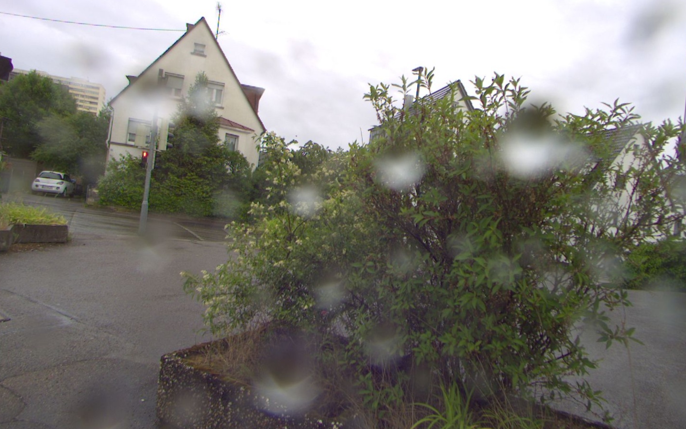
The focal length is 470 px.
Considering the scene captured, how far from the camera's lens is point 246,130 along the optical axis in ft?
91.8

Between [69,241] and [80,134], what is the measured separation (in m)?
24.2

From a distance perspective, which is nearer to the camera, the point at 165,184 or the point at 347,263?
the point at 347,263

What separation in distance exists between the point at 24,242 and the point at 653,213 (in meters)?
9.07

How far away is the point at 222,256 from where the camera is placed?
32.7ft

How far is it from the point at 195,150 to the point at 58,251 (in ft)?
56.5

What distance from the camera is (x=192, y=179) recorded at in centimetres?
2444

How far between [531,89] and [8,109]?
43.2m

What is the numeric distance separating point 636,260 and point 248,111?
27.6 meters

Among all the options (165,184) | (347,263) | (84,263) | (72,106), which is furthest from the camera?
(72,106)

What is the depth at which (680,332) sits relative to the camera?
22.2 feet

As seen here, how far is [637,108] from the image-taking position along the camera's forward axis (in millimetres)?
2540

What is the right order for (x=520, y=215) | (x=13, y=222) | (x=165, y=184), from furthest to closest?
(x=165, y=184)
(x=13, y=222)
(x=520, y=215)

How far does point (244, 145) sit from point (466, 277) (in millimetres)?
26870

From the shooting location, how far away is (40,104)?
3711cm

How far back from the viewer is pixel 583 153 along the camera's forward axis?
225 cm

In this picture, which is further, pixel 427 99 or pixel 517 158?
pixel 427 99

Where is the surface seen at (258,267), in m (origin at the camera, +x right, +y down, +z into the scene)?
(-1.57, 0.95, 8.76)

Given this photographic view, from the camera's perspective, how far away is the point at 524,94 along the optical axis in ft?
7.28

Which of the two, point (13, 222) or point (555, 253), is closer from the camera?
point (555, 253)

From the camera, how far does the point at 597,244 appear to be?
2.39 metres

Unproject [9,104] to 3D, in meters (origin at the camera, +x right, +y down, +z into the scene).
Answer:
(-25.34, -8.07, 36.08)

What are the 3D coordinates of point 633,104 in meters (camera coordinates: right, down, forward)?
(1.57, -0.57, 2.52)
